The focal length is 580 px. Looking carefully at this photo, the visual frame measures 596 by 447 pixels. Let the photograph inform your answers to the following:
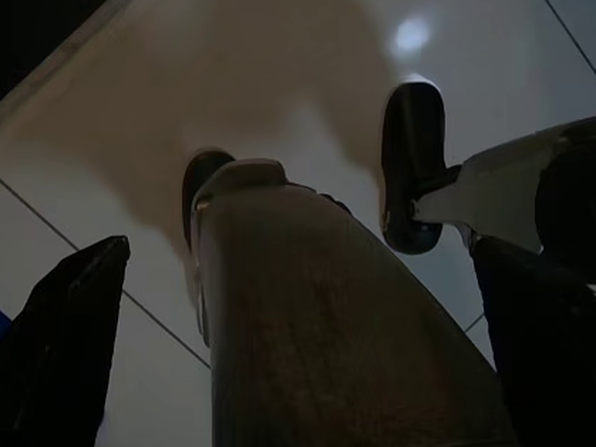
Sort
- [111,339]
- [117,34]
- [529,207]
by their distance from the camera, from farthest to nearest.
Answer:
[117,34] → [529,207] → [111,339]

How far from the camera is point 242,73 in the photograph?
52.5cm

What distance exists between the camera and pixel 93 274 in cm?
9.4

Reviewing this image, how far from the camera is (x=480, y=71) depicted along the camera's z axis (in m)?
0.569

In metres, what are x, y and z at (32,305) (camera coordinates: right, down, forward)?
(-0.039, 0.012, 0.085)

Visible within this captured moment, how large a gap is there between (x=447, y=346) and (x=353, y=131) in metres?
0.448

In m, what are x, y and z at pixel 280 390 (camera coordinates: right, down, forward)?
(-0.003, 0.033, 0.116)

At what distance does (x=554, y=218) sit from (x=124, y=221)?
36.6 cm

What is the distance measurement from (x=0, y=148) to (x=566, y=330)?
0.515 m

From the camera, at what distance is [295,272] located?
5.80 inches

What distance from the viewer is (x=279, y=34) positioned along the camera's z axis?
0.525m

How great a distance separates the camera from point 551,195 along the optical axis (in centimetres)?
30.8

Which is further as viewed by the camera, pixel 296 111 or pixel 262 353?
pixel 296 111

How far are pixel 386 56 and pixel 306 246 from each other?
42.8cm

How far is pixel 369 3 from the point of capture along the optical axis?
0.534 m

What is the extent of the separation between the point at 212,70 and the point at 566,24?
0.352 m

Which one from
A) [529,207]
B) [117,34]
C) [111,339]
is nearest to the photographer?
[111,339]

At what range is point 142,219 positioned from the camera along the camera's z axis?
0.532m

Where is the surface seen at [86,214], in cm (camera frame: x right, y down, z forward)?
(-19.2, -0.8, 52.0)

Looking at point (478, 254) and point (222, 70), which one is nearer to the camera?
point (478, 254)

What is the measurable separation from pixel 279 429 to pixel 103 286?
4.2cm

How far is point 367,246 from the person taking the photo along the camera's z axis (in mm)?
170

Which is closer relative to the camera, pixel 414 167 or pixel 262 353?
pixel 262 353
